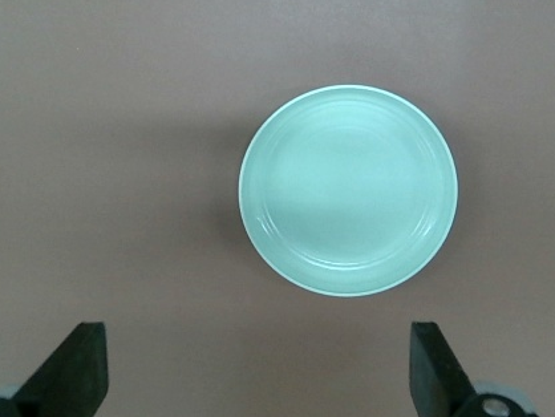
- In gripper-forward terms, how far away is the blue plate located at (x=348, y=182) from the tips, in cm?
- 32.0 centimeters
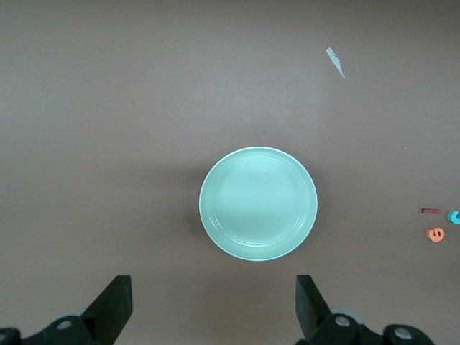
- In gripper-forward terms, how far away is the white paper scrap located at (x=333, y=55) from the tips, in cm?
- 30.5 centimeters
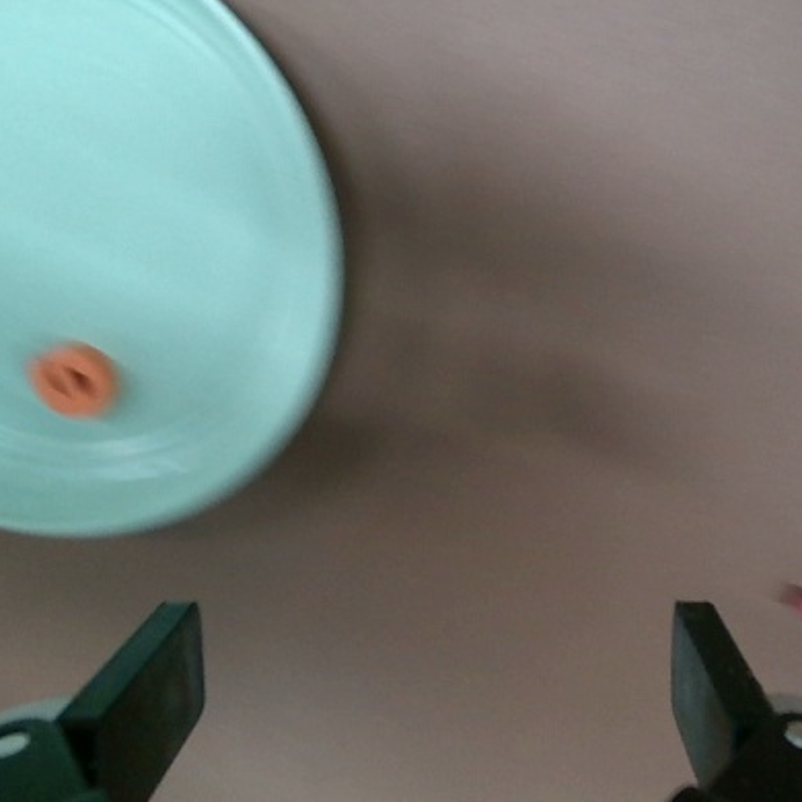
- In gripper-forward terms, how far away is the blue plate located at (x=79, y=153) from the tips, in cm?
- 9.4 centimeters
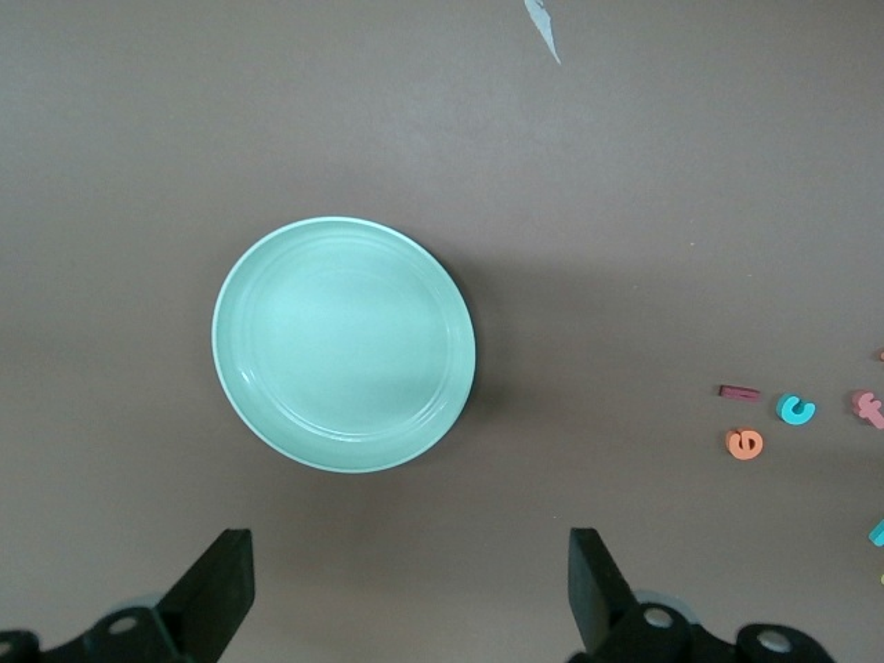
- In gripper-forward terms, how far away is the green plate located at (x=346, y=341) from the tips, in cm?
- 25.4 centimeters
